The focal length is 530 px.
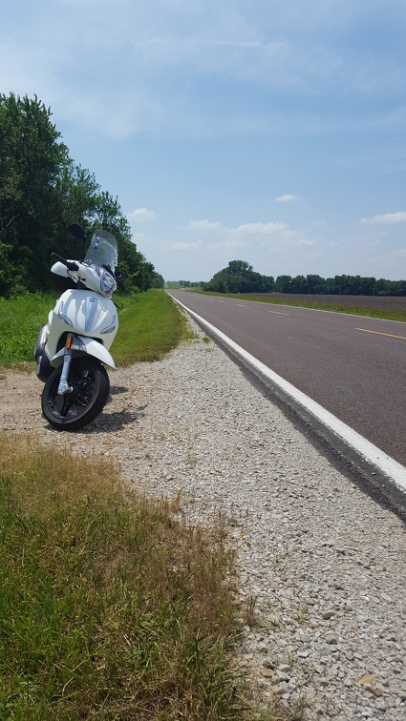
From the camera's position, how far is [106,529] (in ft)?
8.91

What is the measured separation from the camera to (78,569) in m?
2.42

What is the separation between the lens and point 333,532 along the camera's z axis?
2.99 meters

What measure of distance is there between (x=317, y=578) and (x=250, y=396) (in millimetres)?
3869

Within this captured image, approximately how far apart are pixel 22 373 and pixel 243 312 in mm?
19188

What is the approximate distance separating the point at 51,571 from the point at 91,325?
3.09m

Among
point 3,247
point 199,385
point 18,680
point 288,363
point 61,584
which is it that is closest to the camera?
point 18,680

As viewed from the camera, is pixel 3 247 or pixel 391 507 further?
pixel 3 247

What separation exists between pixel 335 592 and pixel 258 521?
74 centimetres

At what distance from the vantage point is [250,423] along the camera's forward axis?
512 centimetres

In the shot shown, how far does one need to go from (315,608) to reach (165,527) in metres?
0.95

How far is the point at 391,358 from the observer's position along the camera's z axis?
9.31m

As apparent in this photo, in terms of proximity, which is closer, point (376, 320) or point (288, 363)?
point (288, 363)

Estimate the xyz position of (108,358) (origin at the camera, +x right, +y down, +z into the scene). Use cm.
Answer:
(-90, -2, 503)

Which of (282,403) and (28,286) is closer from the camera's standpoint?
(282,403)

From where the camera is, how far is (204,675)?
179 cm

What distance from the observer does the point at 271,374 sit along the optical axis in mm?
7727

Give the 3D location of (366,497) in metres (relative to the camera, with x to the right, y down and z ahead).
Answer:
(1.07, 0.90, 3.45)

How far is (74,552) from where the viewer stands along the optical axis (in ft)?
8.29

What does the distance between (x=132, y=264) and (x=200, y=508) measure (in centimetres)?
7657

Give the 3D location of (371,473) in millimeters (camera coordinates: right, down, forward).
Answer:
(1213, 817, 3812)

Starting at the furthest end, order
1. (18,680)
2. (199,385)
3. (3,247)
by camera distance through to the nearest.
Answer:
(3,247)
(199,385)
(18,680)

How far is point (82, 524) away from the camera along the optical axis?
277 cm
